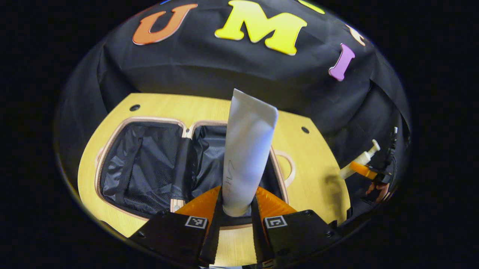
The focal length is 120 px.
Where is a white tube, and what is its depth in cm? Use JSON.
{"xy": [253, 115], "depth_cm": 6.8}
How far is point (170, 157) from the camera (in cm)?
23.1
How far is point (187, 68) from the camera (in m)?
0.384
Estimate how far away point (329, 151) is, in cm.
48.9
